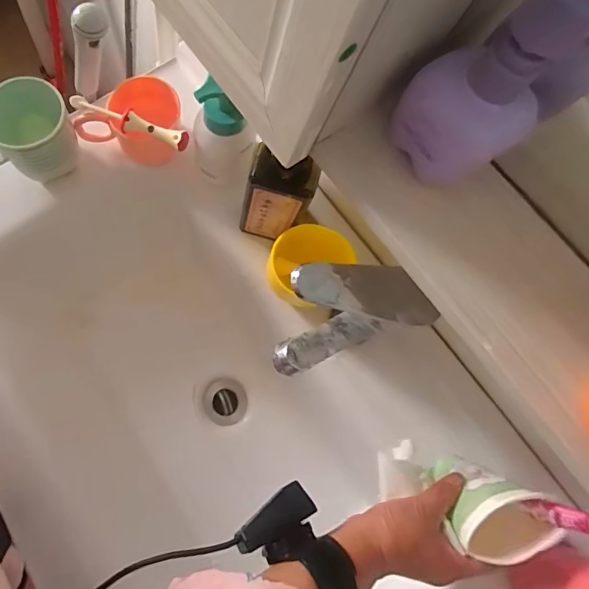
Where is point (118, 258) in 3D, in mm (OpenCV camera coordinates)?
(-234, -48, 580)

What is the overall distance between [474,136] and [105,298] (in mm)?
486

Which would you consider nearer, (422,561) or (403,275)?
(403,275)

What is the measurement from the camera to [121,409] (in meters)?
0.614

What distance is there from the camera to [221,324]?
646 millimetres

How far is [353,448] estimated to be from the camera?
618 millimetres

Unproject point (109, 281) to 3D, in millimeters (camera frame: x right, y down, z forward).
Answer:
(-249, -18, 585)

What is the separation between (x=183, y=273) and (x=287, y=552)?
0.353 m

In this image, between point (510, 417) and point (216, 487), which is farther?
point (216, 487)

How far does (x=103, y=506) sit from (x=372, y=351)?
397 millimetres

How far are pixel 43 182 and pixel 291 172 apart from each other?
0.314 m

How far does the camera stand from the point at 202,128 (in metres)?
0.462

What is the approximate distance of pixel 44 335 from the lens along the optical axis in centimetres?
56.4

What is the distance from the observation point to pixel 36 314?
550 mm

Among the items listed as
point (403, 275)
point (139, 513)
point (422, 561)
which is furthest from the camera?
point (139, 513)

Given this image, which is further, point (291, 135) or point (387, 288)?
point (387, 288)

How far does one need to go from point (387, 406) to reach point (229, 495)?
9.15 inches

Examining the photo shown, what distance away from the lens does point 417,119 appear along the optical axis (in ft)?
0.873

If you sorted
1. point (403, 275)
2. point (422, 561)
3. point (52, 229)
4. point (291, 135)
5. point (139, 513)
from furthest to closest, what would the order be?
point (139, 513)
point (52, 229)
point (422, 561)
point (403, 275)
point (291, 135)

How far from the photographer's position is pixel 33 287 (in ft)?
1.762

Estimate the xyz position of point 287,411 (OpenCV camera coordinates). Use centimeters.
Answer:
(-1.7, 15.4, 64.6)

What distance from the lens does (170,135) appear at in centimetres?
46.0

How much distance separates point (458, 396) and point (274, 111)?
41.3cm
